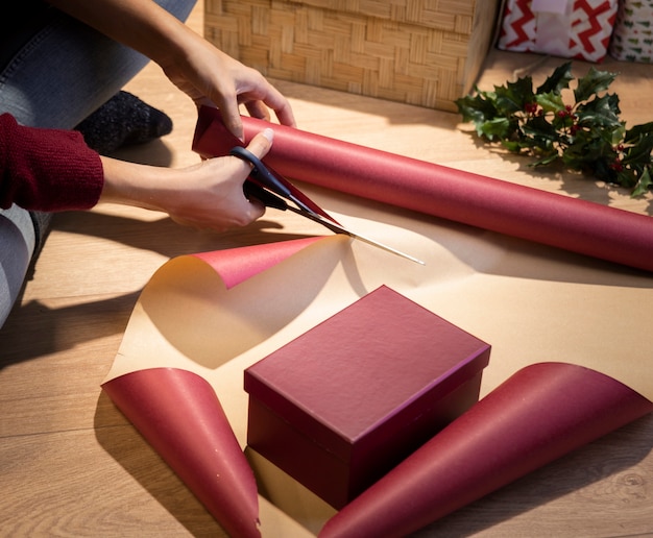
(1) From this vantage point, how far off is pixel <4, 165>? No need to be exact.
Solution: 103 centimetres
(2) What's the distance to the black sock near <123, 123> from the camera position? No need to be exact.
Solution: 135 centimetres
(3) How far away does the scissor blade near <352, 234> sit from the point where this was shot? No need to be exact.
Solution: 119 centimetres
(4) Is the red gift box near <360, 392> further back in the scene than the scissors near <303, 204>? Yes or no?
Solution: no
